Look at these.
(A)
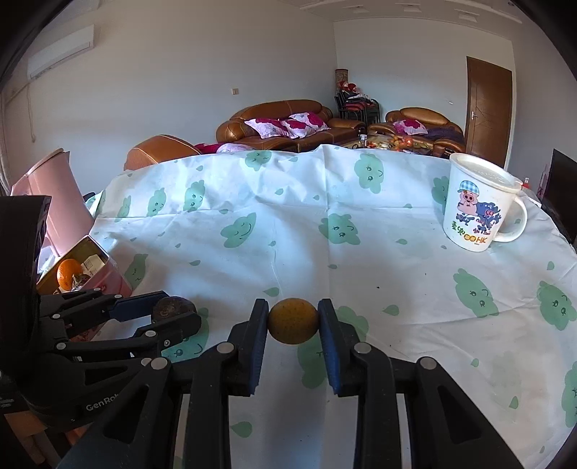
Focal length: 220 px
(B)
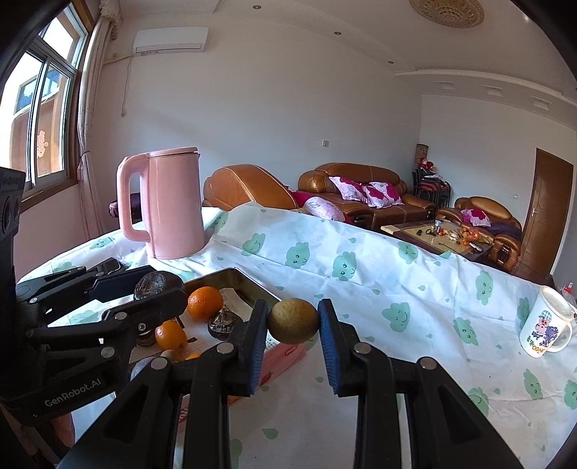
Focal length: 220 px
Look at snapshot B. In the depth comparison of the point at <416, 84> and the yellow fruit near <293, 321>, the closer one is the yellow fruit near <293, 321>.
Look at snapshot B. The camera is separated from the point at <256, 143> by 92.0 in.
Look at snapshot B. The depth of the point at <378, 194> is 105.9 in.
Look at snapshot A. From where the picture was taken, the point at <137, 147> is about 44.0 in away.
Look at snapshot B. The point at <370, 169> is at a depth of 120.5 in.
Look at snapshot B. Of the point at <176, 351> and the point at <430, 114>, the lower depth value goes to the point at <176, 351>.
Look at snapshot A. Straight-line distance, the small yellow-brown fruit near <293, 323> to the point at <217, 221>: 9.3 in.
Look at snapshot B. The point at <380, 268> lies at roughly 14.9 in from the camera.
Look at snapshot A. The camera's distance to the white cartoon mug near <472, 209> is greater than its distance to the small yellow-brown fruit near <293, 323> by 2.8 in.
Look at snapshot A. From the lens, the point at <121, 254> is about 9.8 in away.
